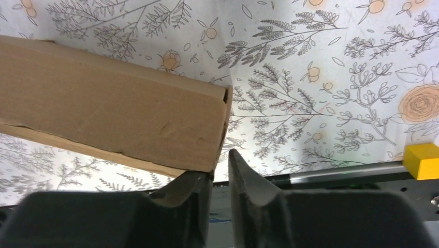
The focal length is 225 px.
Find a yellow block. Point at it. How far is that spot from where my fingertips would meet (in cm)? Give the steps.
Where the fingertips would meet: pixel (220, 154), depth ≈ 14.9 cm
Yellow block: pixel (422, 160), depth ≈ 20.9 cm
Forward = object depth - fingertip depth = 20.9 - 14.9 = 6.0 cm
Right of the fingertips ≈ 19.0 cm
Down from the fingertips ≈ 1.4 cm
Total distance = √(forward² + right² + down²) = √(6.0² + 19.0² + 1.4²) = 20.0 cm
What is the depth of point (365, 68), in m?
0.199
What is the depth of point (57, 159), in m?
0.288
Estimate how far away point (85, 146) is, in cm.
12.9
